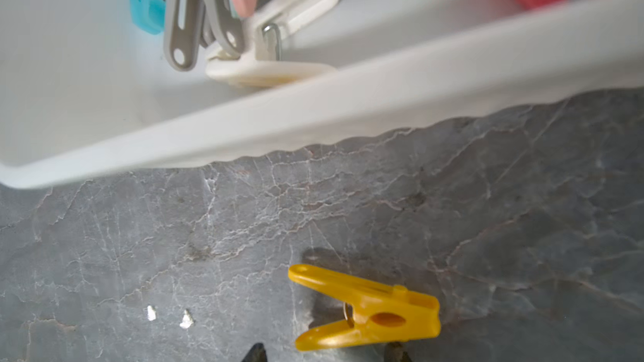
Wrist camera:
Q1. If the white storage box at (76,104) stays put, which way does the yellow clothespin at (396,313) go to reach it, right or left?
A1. left

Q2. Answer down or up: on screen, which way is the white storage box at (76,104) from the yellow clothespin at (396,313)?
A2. up

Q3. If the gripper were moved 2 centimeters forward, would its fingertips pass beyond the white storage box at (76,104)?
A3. No.

